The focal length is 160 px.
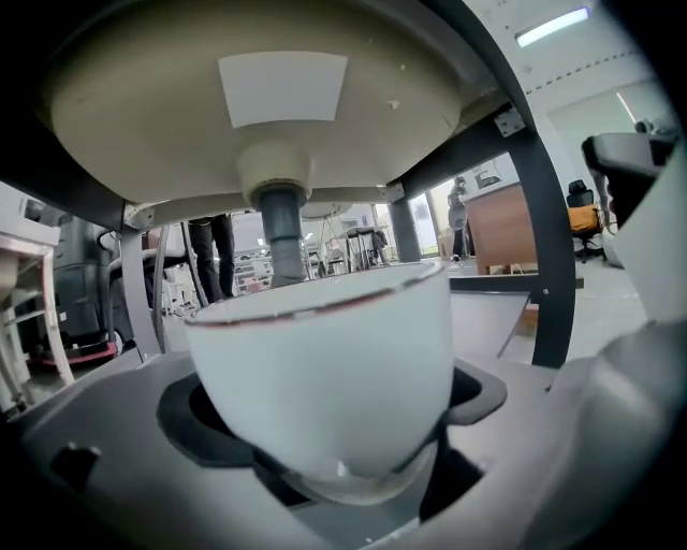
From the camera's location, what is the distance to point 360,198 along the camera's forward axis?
406 mm

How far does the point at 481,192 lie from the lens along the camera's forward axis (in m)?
0.599

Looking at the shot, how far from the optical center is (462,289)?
0.307 metres

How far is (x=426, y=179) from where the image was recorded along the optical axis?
32.8 centimetres

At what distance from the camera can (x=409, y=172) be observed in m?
0.360

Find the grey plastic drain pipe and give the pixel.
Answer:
(282, 232)

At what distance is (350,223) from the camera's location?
265.4 cm

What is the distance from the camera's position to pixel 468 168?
23.6cm

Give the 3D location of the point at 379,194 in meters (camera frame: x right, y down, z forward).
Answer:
(0.101, -0.220, 0.427)

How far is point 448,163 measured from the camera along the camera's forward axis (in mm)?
268

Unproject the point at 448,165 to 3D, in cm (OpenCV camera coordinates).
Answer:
(22.0, -22.5, 27.0)

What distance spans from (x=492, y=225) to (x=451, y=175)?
1.947 ft
